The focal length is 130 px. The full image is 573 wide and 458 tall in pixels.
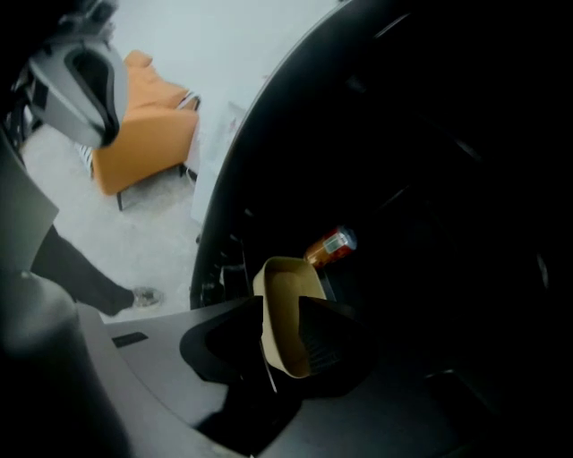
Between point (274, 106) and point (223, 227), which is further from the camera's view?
point (223, 227)

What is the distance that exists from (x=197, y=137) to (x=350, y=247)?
110.5 centimetres

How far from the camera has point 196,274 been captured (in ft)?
1.19

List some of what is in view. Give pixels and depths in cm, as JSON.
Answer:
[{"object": "can", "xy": [330, 246], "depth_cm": 25.7}, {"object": "container", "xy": [285, 278], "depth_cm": 23.2}]

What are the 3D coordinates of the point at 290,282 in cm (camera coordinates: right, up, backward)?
(0.9, -9.4, -23.3)

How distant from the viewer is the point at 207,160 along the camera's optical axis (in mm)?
554

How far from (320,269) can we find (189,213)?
911 millimetres

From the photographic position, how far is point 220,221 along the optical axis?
20.2 cm

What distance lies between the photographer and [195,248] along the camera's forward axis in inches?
28.21

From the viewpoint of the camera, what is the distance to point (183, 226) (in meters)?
0.73

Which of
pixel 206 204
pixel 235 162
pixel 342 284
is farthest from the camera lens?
pixel 206 204

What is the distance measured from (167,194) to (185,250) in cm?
46.0

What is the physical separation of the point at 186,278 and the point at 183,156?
0.86 m

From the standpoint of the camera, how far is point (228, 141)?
495 millimetres

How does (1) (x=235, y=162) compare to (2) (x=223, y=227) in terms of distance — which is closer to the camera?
(1) (x=235, y=162)

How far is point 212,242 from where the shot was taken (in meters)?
0.24

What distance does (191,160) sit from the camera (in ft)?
2.70

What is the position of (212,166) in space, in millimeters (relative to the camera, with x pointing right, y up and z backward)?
(-346, 302, -562)
